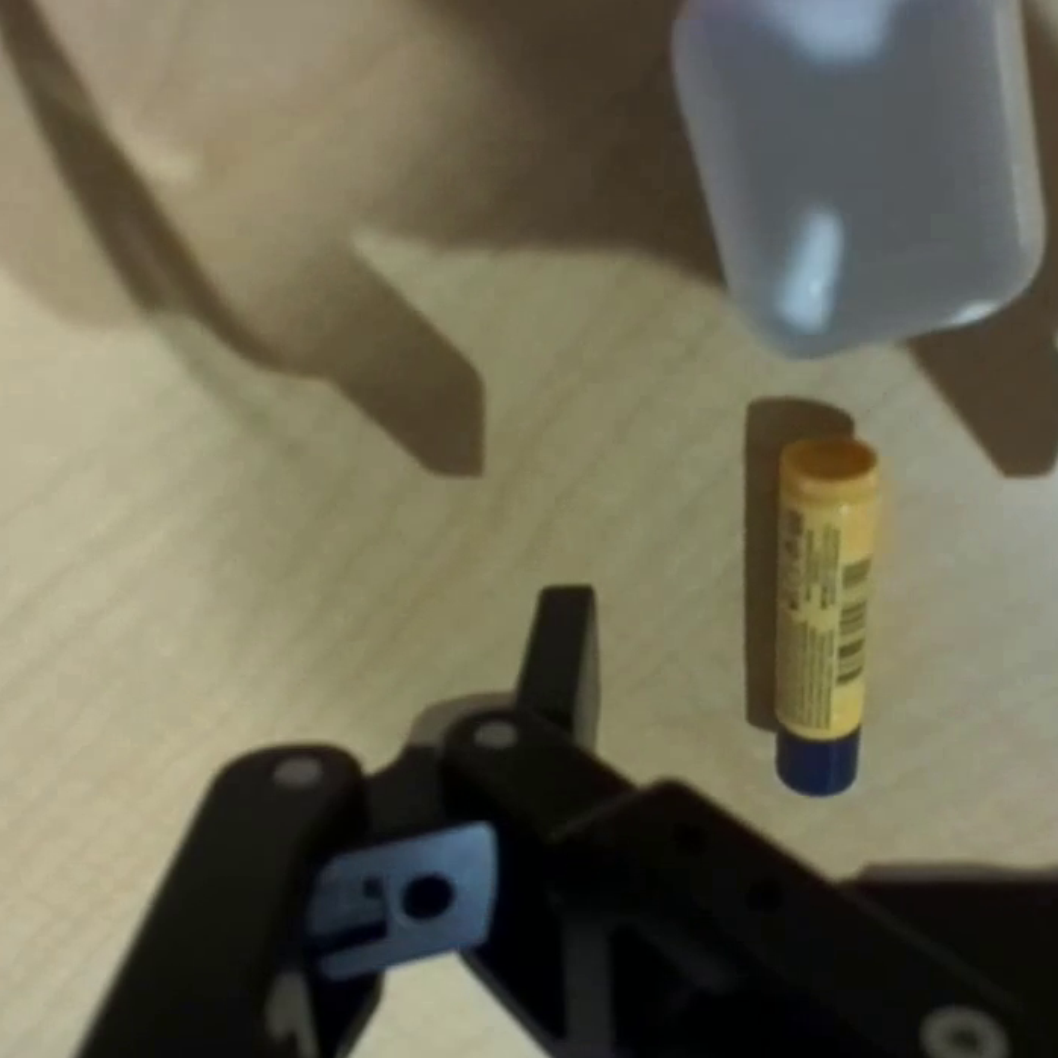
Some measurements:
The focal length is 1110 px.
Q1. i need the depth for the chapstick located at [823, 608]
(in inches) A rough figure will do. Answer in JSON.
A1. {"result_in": 7}

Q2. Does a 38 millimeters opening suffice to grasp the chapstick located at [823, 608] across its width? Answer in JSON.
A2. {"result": true}

